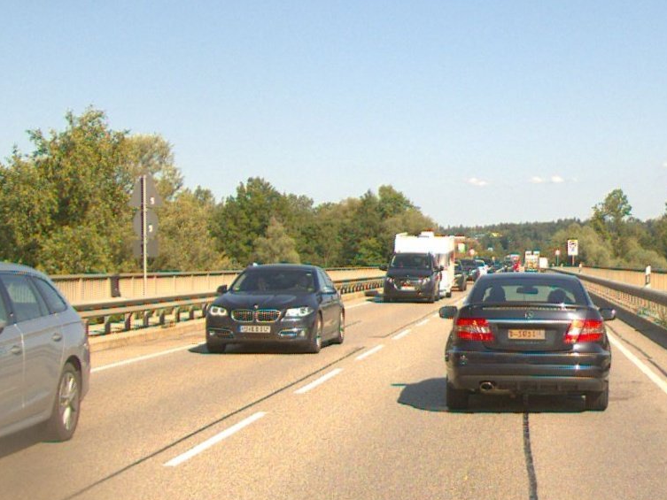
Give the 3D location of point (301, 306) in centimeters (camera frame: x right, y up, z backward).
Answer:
(-52, -90, -2436)

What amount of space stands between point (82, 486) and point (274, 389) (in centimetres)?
802

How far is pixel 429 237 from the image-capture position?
63.7 metres

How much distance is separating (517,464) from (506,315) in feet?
8.29

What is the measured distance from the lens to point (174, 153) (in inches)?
1886

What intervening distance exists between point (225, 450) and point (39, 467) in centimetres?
159

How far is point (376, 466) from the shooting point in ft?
37.3

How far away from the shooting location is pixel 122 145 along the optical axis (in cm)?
4145

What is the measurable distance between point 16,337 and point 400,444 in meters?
3.44

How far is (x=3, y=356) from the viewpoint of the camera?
11.1m

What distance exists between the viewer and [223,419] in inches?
589

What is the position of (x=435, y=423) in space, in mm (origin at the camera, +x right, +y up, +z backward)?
(1009, -1641, -14181)

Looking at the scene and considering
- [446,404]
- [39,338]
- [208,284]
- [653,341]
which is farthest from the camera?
[208,284]

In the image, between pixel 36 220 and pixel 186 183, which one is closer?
pixel 36 220

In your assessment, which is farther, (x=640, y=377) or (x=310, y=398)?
(x=640, y=377)

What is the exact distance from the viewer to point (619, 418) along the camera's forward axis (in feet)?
47.8

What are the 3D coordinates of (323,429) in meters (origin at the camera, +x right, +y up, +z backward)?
(-0.09, -1.64, -13.89)

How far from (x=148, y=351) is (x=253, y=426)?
1299 cm

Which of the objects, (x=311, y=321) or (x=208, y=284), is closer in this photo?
(x=311, y=321)

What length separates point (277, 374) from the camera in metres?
21.1

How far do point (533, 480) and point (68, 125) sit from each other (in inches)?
1288

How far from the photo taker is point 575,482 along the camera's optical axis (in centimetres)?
1023

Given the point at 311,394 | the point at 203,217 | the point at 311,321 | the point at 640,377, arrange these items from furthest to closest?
the point at 203,217, the point at 311,321, the point at 640,377, the point at 311,394
